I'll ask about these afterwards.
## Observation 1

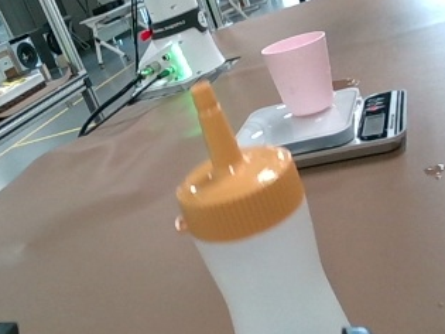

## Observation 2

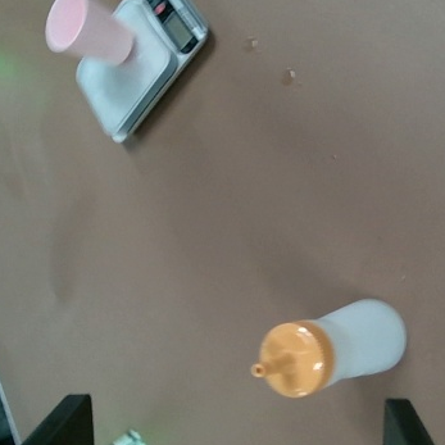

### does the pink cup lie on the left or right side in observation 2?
left

